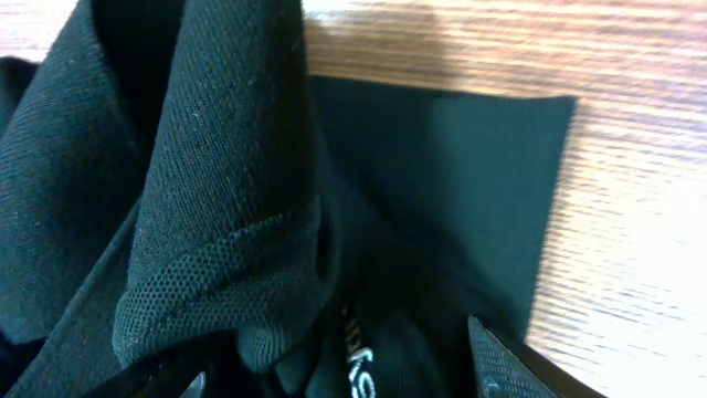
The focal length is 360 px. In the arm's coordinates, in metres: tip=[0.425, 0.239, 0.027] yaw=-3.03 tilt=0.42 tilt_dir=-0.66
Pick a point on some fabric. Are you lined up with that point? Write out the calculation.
Fabric: pixel (217, 209)
Going straight down, the gripper lands at: (359, 314)
Gap right in the picture ≈ -0.017 m
Gap up in the picture ≈ 0.035 m
Picture right, in the arm's axes = (cos(yaw), sin(yaw)) = (cos(-3.03), sin(-3.03)) = (-0.994, -0.111)
Picture up, in the arm's axes = (-sin(yaw), cos(yaw)) = (0.111, -0.994)
Move = gap right × picture right + gap up × picture up = -0.017 × (-0.994, -0.111) + 0.035 × (0.111, -0.994) = (0.021, -0.033) m
Goal = tip + move = (0.425, 0.239) + (0.021, -0.033) = (0.446, 0.206) m
Distance to move = √(0.021² + (-0.033)²) = 0.039 m
Lined up (within 0.02 m)? 0.039 ≥ 0.02, so no
